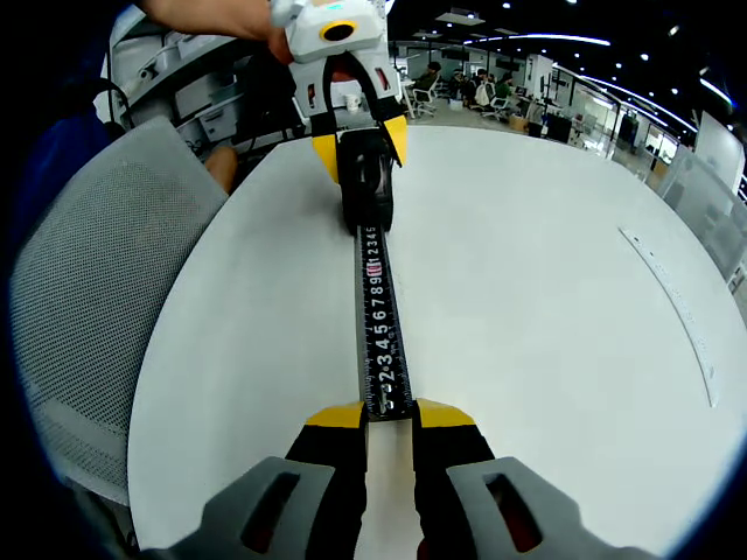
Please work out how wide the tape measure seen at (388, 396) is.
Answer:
2.3 cm or so.
